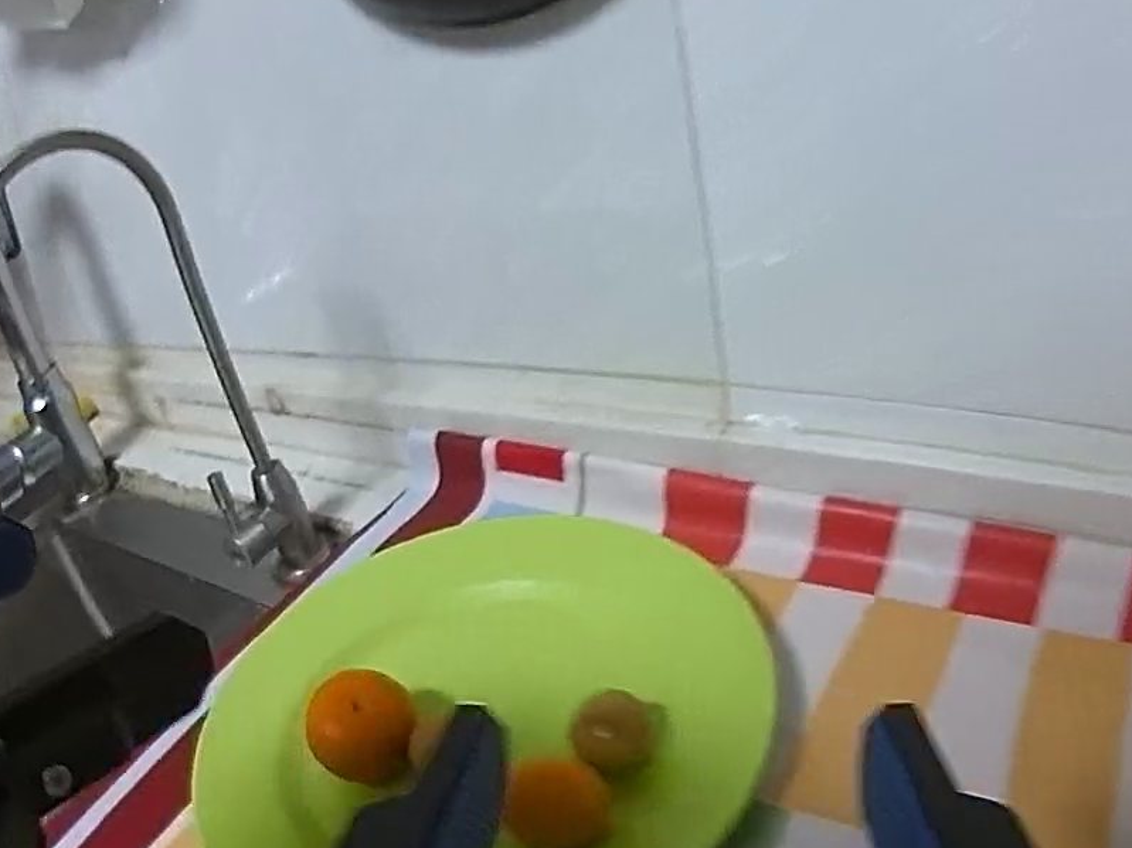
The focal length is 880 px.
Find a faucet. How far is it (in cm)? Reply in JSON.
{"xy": [281, 521], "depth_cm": 42.0}
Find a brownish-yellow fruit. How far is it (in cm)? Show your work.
Location: (611, 726)
Edge pixels: (575, 713), (652, 751)
Apparent span = √((652 − 575)² + (751 − 713)²) = 86 px
Physical span ≈ 2.8 cm
Depth = focal length × physical span ÷ apparent span = 880 × 2.8 ÷ 86 = 28.7 cm
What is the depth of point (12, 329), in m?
0.472
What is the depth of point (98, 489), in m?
0.551
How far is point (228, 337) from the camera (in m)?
0.524
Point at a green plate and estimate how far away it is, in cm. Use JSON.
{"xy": [540, 612], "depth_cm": 35.6}
